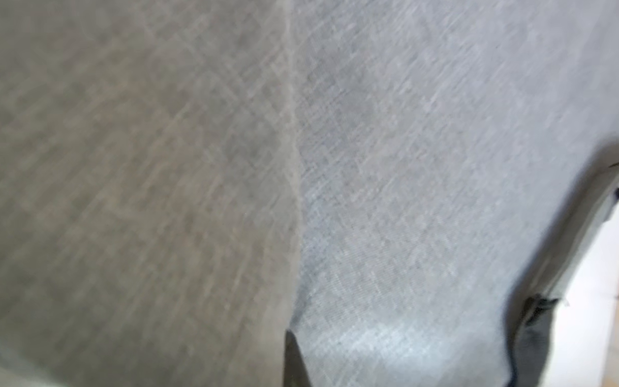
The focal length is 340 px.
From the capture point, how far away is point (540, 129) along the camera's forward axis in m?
0.196

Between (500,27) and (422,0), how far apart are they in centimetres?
5.4

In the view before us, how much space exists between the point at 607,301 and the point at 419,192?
519 millimetres

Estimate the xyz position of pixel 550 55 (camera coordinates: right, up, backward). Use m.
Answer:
(0.122, 0.068, -0.191)

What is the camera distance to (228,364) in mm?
109

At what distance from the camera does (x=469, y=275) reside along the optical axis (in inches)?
6.85

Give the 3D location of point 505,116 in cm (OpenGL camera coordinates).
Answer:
(8.8, 3.4, -16.9)

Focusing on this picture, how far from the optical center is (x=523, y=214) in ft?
0.663

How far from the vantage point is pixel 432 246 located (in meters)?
0.150

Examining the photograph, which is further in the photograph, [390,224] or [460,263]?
[460,263]

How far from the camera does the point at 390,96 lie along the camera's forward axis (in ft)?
0.397

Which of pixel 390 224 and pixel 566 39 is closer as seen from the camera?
pixel 390 224

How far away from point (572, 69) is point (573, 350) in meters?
0.338

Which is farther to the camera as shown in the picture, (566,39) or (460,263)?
(566,39)

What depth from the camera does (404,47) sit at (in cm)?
12.1

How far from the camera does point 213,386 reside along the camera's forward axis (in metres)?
0.106

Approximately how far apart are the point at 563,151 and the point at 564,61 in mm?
49

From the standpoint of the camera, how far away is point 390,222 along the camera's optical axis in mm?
132

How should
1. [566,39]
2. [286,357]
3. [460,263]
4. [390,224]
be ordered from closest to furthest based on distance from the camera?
[286,357], [390,224], [460,263], [566,39]

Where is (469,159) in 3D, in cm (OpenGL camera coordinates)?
(6.6, 1.5, -15.6)

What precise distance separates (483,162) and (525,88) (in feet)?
0.151

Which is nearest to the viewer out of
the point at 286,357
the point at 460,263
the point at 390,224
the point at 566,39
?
the point at 286,357

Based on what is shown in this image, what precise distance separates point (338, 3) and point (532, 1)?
121mm
